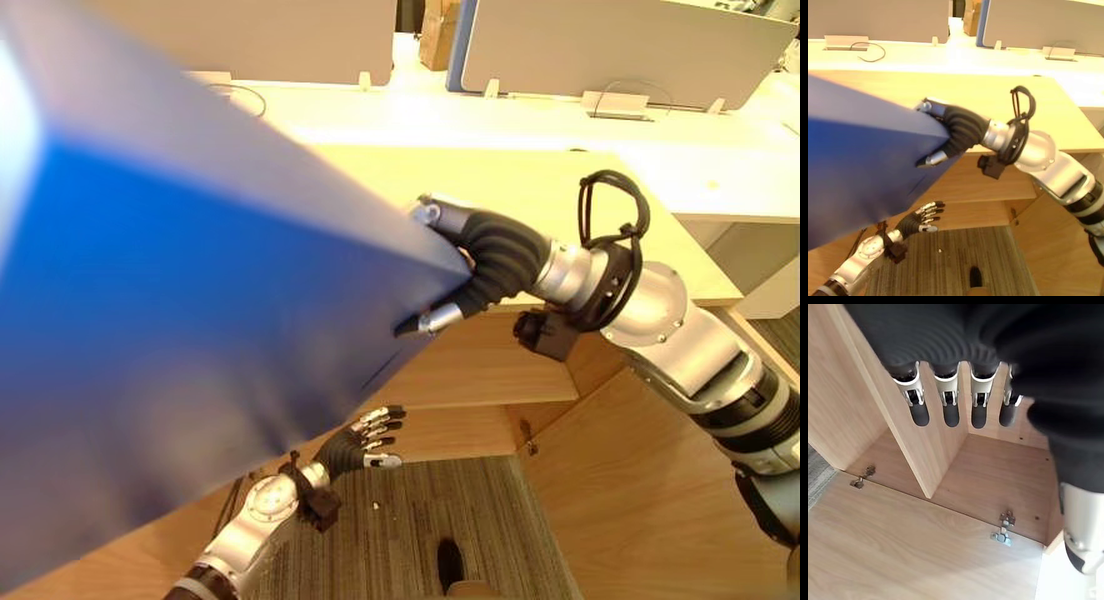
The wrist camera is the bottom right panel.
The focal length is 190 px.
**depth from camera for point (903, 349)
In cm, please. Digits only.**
10.2

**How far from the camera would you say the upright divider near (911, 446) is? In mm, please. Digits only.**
447

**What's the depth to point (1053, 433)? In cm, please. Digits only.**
8.7

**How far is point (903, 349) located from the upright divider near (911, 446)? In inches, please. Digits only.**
14.0

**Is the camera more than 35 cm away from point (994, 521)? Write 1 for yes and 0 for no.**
1

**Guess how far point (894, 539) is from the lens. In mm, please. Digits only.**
577

